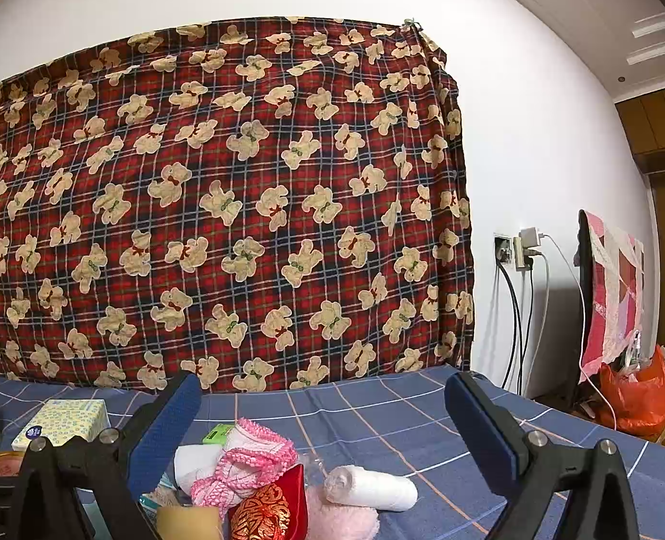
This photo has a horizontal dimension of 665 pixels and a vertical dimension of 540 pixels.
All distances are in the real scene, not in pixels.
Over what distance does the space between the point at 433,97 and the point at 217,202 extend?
0.56 meters

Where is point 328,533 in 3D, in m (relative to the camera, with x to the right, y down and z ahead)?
(-0.001, 0.180, 0.143)

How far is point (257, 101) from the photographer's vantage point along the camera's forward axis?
18.44 inches

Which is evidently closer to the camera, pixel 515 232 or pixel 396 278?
pixel 396 278

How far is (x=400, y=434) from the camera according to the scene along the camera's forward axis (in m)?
0.33

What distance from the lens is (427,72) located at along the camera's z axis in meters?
0.61

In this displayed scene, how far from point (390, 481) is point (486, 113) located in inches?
36.39

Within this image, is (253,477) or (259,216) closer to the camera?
(253,477)

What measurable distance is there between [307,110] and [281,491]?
0.59 m

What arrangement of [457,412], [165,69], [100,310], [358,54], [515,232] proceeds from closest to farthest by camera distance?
[457,412]
[100,310]
[165,69]
[358,54]
[515,232]

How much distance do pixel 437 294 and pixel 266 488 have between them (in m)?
0.54

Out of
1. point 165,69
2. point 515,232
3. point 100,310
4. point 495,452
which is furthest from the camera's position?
point 515,232

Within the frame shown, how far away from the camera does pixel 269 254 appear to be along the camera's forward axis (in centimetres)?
50.3

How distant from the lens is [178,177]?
1.405 ft

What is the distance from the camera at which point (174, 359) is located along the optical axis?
442 mm

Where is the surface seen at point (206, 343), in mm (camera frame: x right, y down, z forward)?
(-217, 125, 465)

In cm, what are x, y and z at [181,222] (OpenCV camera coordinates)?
(-24.8, -8.2, 44.0)

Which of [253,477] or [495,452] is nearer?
[495,452]

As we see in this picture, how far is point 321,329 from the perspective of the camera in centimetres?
53.1

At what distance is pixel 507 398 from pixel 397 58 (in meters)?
0.79

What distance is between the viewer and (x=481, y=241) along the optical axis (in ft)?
2.23

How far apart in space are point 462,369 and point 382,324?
0.814ft

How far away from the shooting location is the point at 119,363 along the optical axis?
40.1cm
